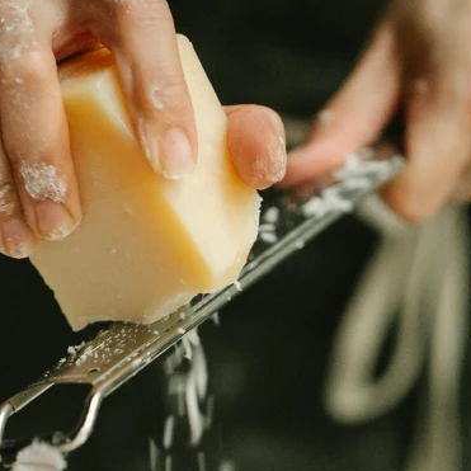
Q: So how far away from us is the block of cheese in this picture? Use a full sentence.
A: From the lens, the block of cheese is about 40.3 centimeters away.
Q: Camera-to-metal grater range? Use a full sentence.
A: Judging by eye, the metal grater is 40.5 centimeters from the camera.
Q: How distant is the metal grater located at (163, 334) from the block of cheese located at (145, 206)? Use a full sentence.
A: The 3D distance between the block of cheese located at (145, 206) and the metal grater located at (163, 334) comes to 3.9 centimeters.
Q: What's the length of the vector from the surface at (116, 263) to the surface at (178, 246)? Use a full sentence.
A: The surface at (116, 263) and the surface at (178, 246) are 2.5 centimeters apart.
